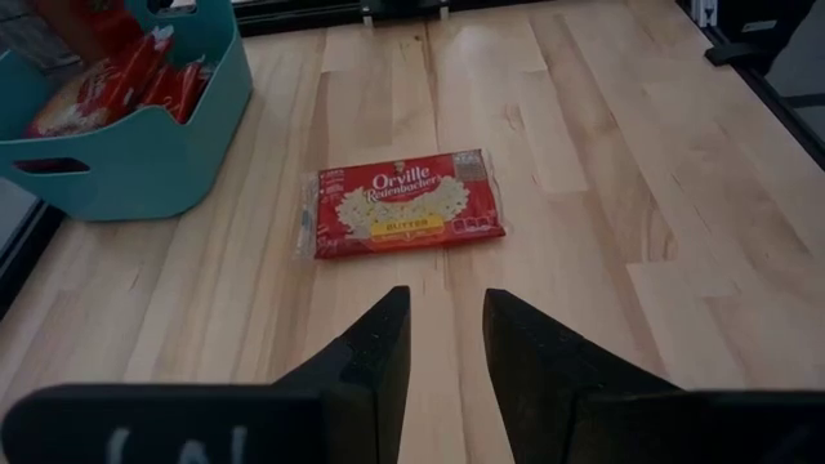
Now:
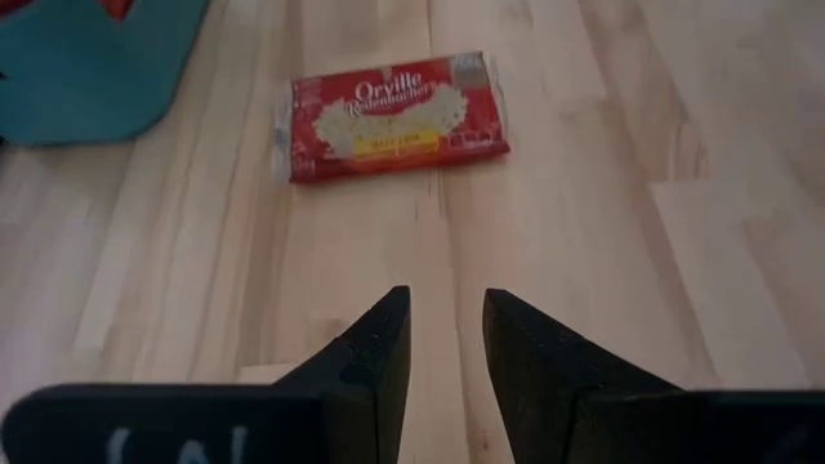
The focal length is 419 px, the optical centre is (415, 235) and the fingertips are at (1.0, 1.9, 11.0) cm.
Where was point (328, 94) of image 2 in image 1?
[349, 183]
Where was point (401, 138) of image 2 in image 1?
[412, 222]
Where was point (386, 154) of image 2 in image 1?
[398, 235]
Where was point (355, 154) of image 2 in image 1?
[372, 234]
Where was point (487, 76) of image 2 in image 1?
[485, 170]
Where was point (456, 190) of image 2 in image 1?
[459, 267]
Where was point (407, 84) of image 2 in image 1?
[417, 176]
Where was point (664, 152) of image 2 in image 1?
[637, 237]
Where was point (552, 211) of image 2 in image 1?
[542, 287]
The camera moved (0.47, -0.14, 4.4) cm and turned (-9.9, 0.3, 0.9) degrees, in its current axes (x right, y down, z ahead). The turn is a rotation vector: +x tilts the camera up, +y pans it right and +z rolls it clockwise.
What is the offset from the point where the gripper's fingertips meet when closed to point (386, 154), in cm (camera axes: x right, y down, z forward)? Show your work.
Match in image 1: (398, 235)
Lens distortion: small
With the camera's turn undone = (398, 235) rotated by (9.9, -0.3, -0.9) degrees = (395, 162)
Parallax in x = 395 - 386 = 9 px, too small to triangulate
Depth by eye ≈ 29.9 cm
Right of the camera = (x - centre x) × depth / focal length = (386 - 415) × 29.9 / 419 = -2.1 cm
Down from the camera = (y - centre y) × depth / focal length = (154 - 235) × 29.9 / 419 = -5.8 cm
Offset = (right, down, depth) - fingertips = (-2.1, -5.8, 29.9) - (1.0, 1.9, 11.0) = (-3.1, -7.7, 18.9) cm
Between the fingers? no
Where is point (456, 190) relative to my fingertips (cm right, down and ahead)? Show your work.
Match in image 1: (459, 267)
Lens distortion: small
With the camera's turn undone = (459, 267) rotated by (9.9, -0.3, -0.9) degrees = (457, 194)
Parallax in y = 194 - 190 = 4 px, too small to triangulate
Depth by eye ≈ 29.3 cm
Right of the camera = (x - centre x) × depth / focal length = (456 - 415) × 29.3 / 419 = 2.9 cm
Down from the camera = (y - centre y) × depth / focal length = (190 - 235) × 29.3 / 419 = -3.1 cm
Offset = (right, down, depth) - fingertips = (2.9, -3.1, 29.3) - (1.0, 1.9, 11.0) = (1.9, -5.0, 18.3) cm
Between the fingers? no
